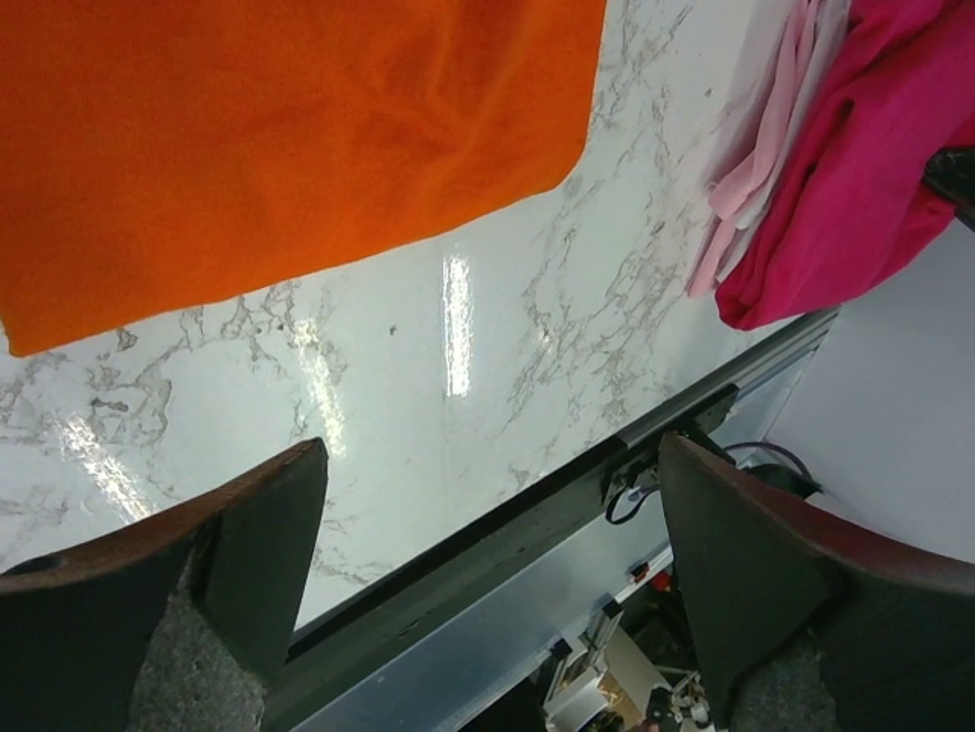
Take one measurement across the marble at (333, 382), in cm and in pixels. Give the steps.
True size ≈ 40.0 cm
Edges: (47, 551), (716, 159)
Apparent size = √((716 - 47)² + (551 - 159)²) = 775 px
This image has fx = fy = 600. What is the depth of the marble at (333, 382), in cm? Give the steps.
Distance from the camera = focal length · true size / apparent size = 600 · 40.0 / 775 = 31.0 cm
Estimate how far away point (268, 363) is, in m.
0.254
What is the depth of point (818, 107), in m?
0.338
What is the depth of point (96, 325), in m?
0.165
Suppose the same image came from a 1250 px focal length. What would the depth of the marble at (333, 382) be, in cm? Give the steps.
Distance from the camera = focal length · true size / apparent size = 1250 · 40.0 / 775 = 64.5 cm
